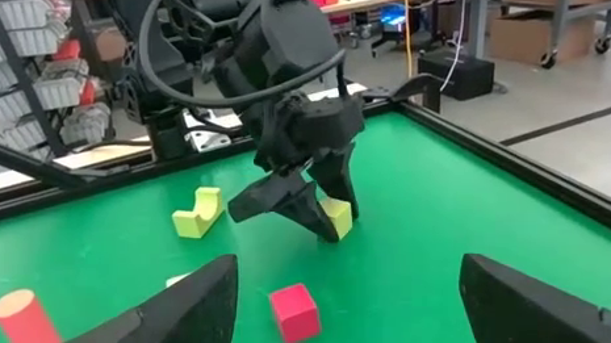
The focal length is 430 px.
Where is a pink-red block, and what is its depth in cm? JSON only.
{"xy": [293, 302], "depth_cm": 32.5}
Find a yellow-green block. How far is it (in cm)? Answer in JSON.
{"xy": [337, 208], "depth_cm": 43.2}
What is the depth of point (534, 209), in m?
0.44
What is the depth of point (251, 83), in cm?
35.9
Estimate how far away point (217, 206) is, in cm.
48.0
